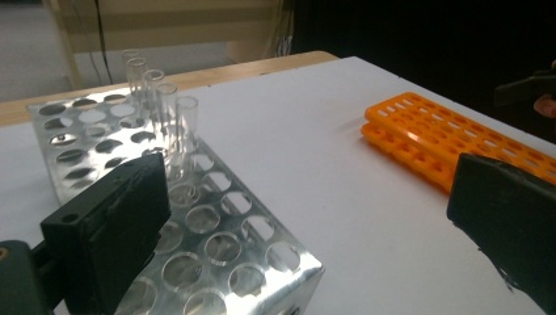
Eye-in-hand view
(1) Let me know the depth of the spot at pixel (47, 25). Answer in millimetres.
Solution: 2422
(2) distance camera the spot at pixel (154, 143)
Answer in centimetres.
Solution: 21.5
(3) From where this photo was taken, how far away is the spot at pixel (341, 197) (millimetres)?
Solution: 305
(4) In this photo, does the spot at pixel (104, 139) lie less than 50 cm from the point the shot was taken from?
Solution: yes
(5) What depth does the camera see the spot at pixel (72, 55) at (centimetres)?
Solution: 131.9
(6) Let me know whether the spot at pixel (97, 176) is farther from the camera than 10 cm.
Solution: yes
